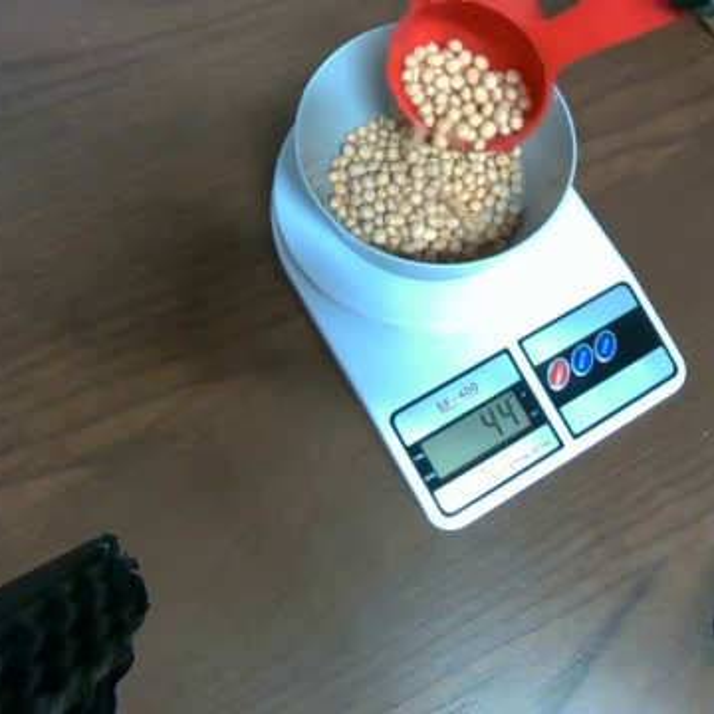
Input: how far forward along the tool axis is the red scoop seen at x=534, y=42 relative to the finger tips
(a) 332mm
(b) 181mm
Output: b
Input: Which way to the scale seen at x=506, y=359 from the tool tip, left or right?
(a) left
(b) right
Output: b
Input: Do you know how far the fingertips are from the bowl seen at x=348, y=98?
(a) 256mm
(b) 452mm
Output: a
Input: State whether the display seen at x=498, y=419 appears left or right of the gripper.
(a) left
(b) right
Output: b
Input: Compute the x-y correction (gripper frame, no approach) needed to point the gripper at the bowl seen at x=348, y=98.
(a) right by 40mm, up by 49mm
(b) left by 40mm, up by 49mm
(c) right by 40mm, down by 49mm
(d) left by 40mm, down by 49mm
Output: b
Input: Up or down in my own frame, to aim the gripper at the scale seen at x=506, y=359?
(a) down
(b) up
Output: a
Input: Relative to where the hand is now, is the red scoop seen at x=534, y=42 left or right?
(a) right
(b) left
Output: a
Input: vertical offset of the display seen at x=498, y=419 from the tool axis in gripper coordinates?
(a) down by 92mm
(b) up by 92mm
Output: a
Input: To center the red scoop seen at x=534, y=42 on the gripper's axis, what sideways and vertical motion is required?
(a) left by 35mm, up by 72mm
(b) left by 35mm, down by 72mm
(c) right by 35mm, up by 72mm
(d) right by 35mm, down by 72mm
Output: c
